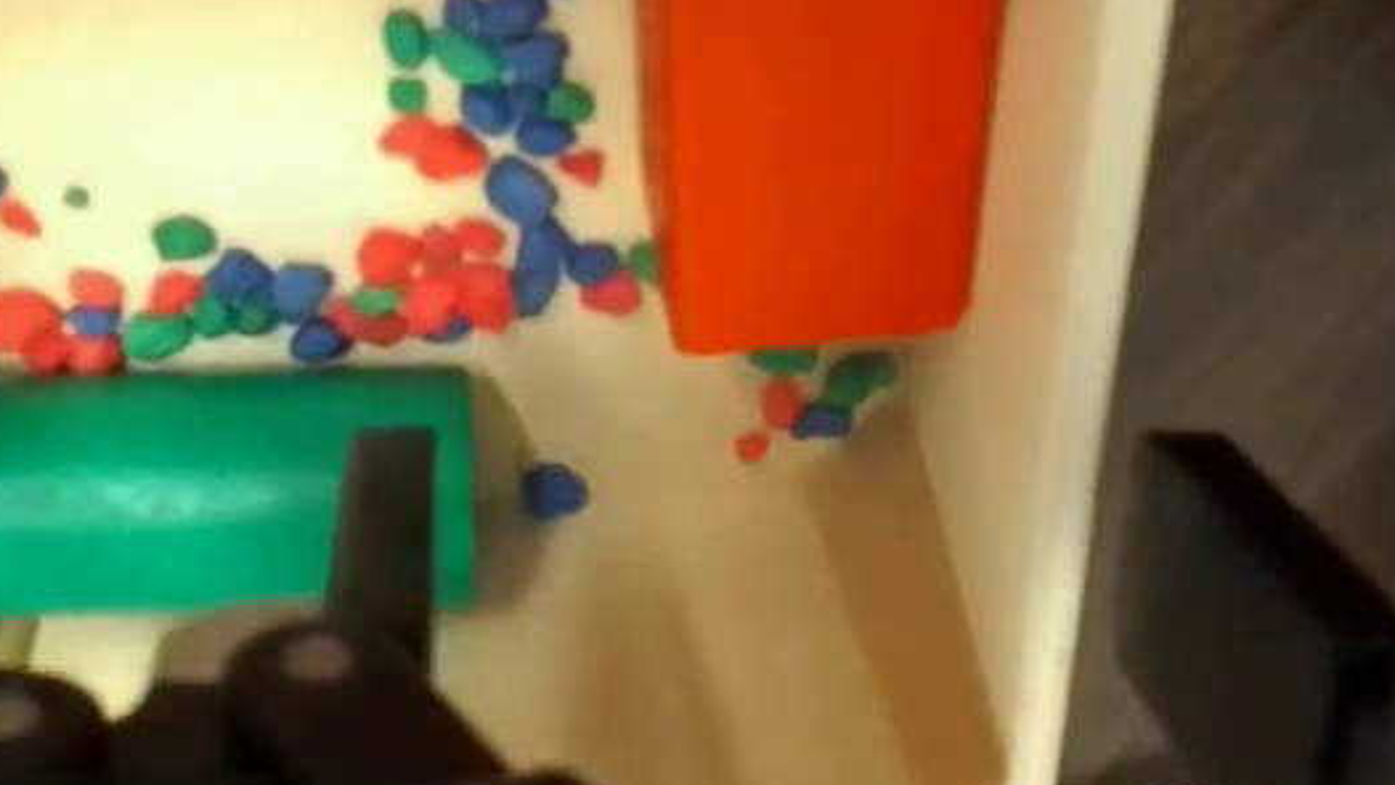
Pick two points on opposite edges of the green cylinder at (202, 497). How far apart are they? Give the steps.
Physical size: about 2.7 cm
Edges: (199, 376), (205, 612)
Size in pixels = sqrt((205 - 199)^2 + (612 - 376)^2) = 236 px
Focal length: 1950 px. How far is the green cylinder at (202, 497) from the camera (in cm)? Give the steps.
Distance = focal length * physical size / size in pixels = 1950 * 2.7 / 236 = 22.3 cm
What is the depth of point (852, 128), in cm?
17.7
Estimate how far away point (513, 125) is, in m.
0.210
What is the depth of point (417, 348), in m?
0.229
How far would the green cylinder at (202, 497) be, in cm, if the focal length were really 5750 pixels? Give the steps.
Distance = focal length * physical size / size in pixels = 5750 * 2.7 / 236 = 65.8 cm
